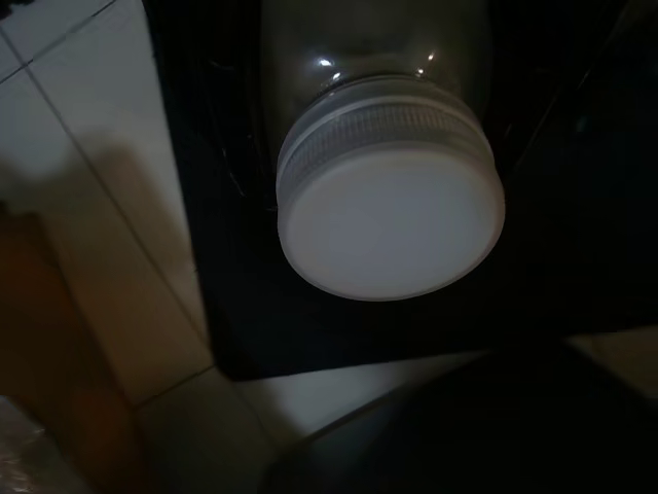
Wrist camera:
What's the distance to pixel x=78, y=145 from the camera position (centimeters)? about 65.1 cm
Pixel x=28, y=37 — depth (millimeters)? about 639 mm
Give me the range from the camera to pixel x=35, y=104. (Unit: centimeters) about 65.0 cm
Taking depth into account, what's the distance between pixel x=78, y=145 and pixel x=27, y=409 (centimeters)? about 40.6 cm
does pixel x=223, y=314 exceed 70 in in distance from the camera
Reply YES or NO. NO
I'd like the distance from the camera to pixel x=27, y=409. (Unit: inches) about 17.7 in
